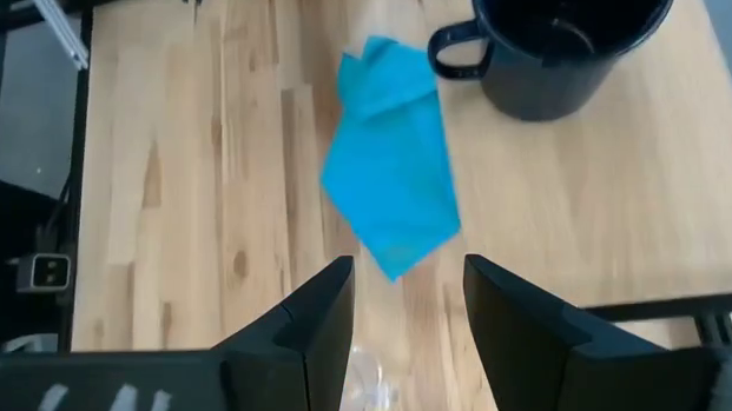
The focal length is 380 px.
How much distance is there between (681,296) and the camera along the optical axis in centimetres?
23.5

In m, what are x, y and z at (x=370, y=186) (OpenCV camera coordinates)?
(0.006, -0.022, 0.454)

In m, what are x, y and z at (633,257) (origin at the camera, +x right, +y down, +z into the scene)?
(0.179, 0.035, 0.247)

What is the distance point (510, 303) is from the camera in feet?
0.25

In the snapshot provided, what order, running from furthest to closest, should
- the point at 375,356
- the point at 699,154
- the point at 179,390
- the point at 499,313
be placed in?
the point at 375,356 → the point at 699,154 → the point at 499,313 → the point at 179,390

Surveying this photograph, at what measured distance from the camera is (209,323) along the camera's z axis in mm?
471

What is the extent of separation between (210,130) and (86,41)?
0.29 meters

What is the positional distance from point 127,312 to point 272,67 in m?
0.38

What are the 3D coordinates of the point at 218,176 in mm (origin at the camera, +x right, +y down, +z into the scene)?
(-194, -39, 509)

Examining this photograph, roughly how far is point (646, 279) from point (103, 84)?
28.33 inches

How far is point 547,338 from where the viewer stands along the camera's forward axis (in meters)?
0.06

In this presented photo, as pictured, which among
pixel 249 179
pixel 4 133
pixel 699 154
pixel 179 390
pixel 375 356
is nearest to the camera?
pixel 179 390

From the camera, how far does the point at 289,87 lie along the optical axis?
51.0cm

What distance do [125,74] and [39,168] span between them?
19.1 centimetres

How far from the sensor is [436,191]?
1.427 feet

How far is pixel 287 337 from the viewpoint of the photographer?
0.06 meters

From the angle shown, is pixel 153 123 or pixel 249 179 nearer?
pixel 249 179

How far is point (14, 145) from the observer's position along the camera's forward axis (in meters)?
0.61

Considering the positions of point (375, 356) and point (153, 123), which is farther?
point (153, 123)

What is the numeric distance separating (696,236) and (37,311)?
720 mm

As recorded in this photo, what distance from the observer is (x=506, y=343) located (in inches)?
3.10

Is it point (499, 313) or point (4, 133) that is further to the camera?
point (4, 133)

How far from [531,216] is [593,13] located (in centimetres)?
14.8
